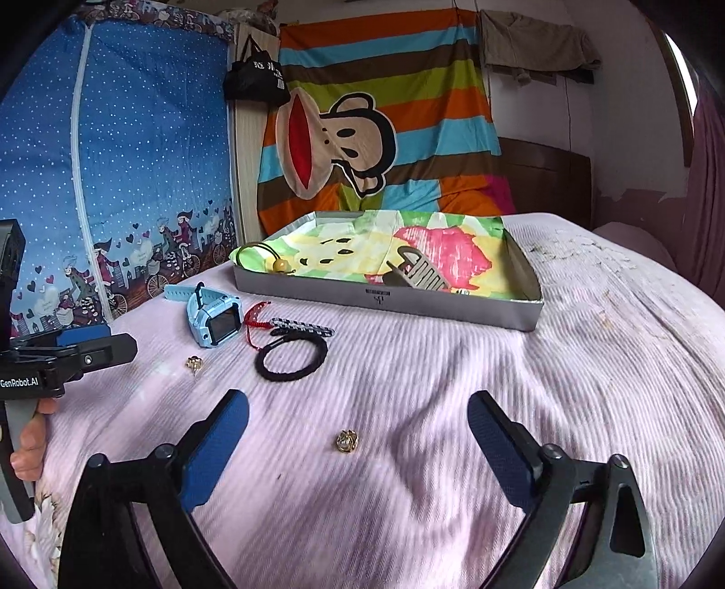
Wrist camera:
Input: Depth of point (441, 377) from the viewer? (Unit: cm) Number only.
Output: 18.1
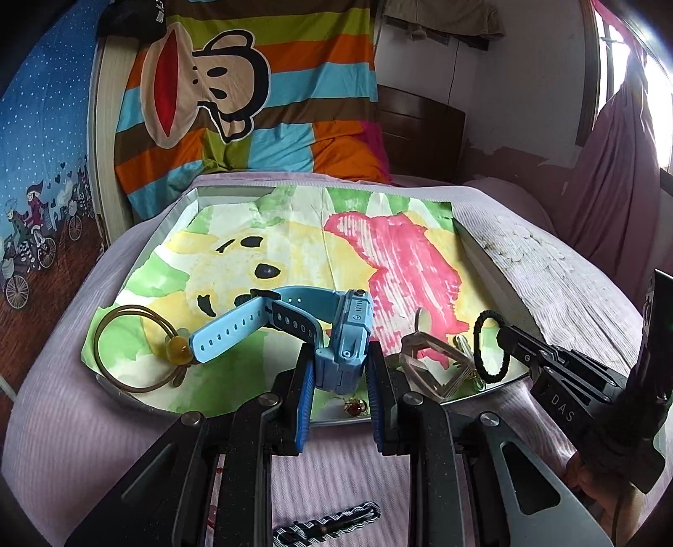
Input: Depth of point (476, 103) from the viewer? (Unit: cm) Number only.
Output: 120.9
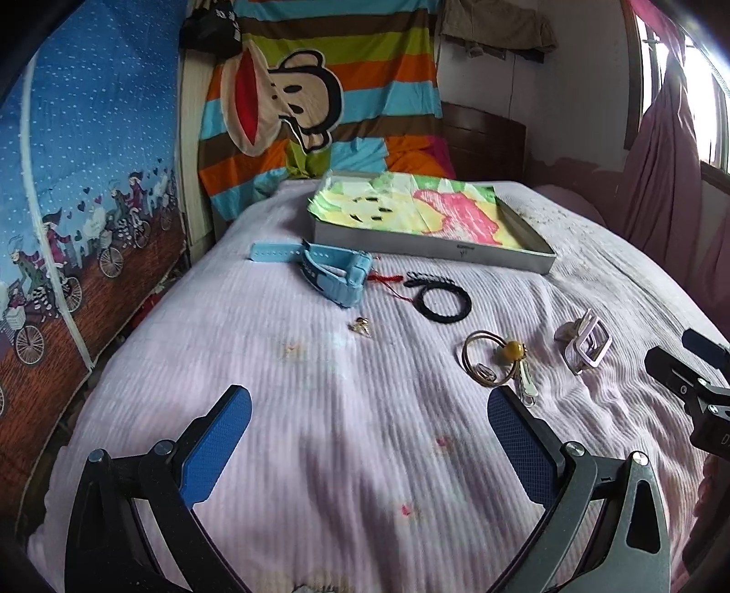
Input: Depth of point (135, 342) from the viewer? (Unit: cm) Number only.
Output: 15.4
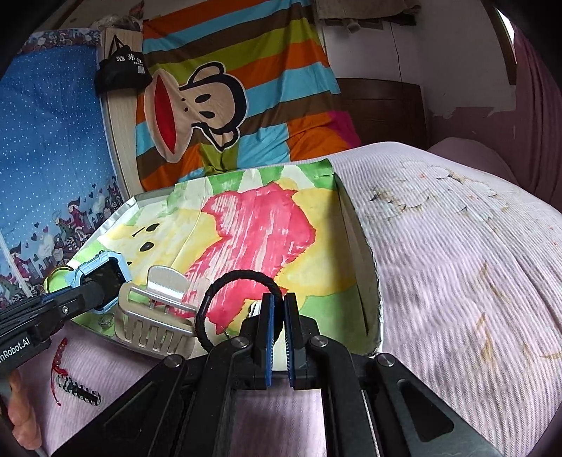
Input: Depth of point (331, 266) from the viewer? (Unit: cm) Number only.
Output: 18.2
